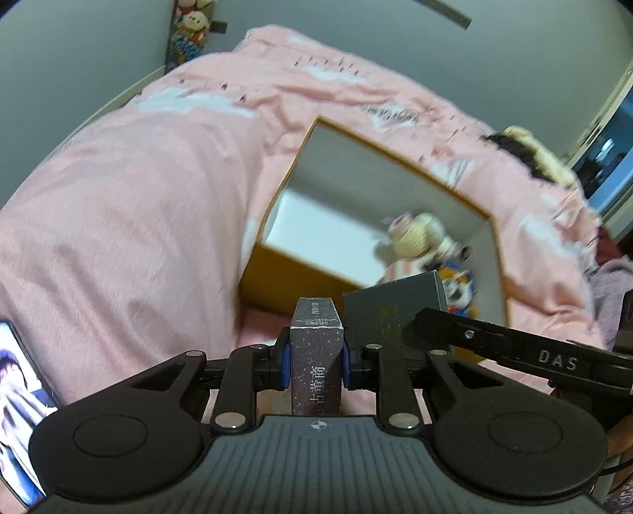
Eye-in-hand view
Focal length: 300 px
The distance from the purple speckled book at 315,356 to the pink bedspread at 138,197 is 0.164 m.
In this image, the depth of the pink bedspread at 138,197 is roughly 0.178 m.
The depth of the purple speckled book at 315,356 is 0.118 m.
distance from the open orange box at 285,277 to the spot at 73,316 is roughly 0.169 m
